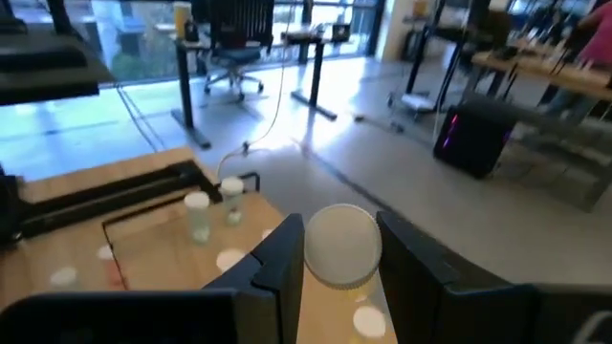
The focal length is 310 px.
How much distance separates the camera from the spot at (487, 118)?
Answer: Approx. 2.46 m
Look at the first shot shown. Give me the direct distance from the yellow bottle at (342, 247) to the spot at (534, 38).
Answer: Approx. 3.69 m
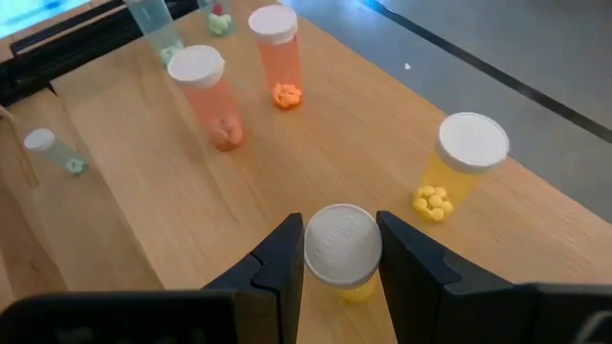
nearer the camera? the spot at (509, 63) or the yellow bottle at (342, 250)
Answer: The yellow bottle at (342, 250)
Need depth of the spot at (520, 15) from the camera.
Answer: Approx. 1.88 m
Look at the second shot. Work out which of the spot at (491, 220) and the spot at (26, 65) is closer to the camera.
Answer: The spot at (491, 220)
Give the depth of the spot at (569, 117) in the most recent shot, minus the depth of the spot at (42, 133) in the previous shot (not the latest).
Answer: -0.92 m
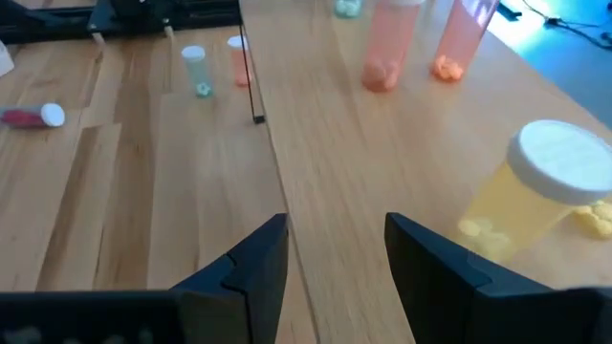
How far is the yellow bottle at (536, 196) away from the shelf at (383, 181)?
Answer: Approx. 0.07 m
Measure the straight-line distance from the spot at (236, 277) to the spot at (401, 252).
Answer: Approx. 0.05 m
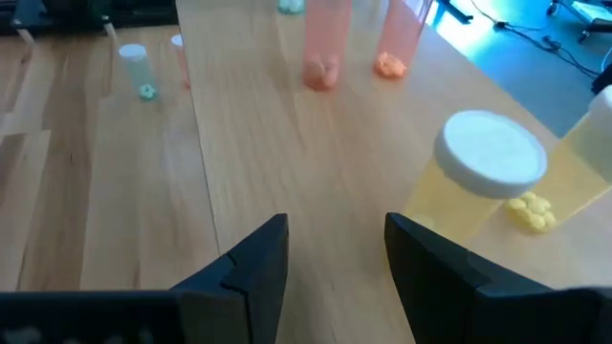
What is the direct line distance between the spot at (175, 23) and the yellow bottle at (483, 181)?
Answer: Approx. 0.57 m
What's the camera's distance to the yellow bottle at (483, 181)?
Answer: Approx. 0.07 m
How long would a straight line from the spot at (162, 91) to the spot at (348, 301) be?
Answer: Approx. 0.39 m
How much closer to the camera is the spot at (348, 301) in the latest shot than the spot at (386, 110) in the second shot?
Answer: 0.10 m
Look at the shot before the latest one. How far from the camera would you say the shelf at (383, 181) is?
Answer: Approx. 0.15 m
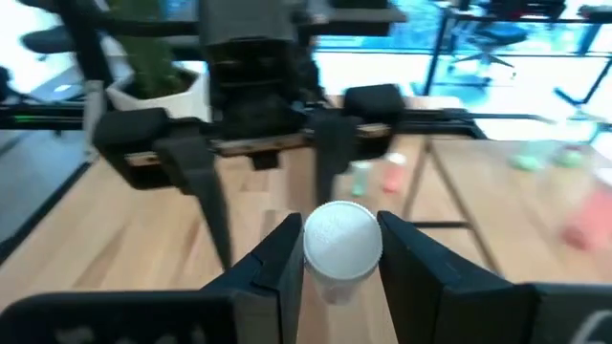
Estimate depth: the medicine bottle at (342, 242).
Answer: Approx. 0.09 m
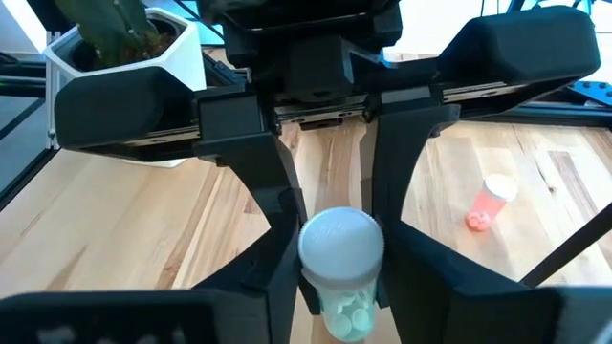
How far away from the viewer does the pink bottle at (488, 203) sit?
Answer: Approx. 0.28 m
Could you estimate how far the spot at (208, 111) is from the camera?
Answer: Approx. 0.11 m
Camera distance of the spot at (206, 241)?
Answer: Approx. 0.31 m
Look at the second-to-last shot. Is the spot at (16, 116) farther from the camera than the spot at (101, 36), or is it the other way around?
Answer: The spot at (16, 116)
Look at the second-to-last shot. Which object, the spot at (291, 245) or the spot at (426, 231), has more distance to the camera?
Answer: The spot at (426, 231)
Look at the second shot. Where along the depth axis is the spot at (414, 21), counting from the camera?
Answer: Approx. 1.91 m
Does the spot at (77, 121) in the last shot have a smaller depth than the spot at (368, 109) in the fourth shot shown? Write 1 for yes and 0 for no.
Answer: 1
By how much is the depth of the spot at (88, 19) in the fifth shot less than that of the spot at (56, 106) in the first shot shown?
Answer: 2.30 m
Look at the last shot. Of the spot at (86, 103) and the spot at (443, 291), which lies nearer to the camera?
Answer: The spot at (443, 291)
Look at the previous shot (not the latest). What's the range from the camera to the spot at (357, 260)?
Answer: Approx. 0.09 m
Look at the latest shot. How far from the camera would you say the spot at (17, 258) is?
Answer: Approx. 0.30 m
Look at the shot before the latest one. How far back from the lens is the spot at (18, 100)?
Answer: Approx. 0.64 m
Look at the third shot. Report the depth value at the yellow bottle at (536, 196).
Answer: Approx. 0.09 m
